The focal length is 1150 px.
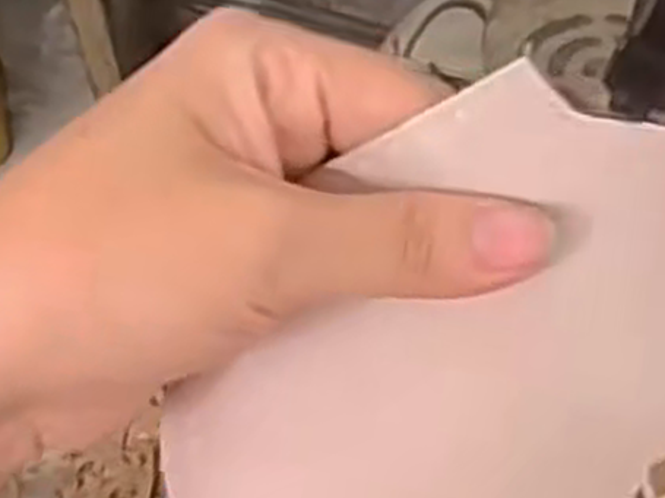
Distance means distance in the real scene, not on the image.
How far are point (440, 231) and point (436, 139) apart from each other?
0.74 inches

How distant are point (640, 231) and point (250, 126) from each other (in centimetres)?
7.3

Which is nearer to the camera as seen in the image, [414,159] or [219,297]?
[219,297]

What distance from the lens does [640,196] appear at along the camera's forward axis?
0.684 feet

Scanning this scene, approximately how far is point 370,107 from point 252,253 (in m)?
0.042

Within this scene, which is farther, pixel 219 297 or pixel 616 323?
pixel 616 323

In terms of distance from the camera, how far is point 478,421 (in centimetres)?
21.5

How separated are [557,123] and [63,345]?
0.094 meters

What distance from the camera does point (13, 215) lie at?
0.629 feet

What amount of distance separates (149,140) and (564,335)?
83 mm

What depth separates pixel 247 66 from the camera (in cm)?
20.4

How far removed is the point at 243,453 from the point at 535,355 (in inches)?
2.46

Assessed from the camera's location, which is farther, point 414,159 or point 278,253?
point 414,159

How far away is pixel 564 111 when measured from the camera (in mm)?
205

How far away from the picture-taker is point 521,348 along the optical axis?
213 millimetres

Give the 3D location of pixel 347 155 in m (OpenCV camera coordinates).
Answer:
(0.003, -0.017, 0.215)

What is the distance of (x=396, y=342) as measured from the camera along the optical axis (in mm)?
213

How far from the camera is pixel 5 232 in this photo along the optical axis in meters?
0.192

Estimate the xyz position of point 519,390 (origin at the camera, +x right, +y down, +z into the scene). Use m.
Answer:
(0.034, 0.026, 0.214)

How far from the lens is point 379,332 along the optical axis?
8.41 inches

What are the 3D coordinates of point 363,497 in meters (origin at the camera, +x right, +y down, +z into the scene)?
(0.006, 0.048, 0.221)
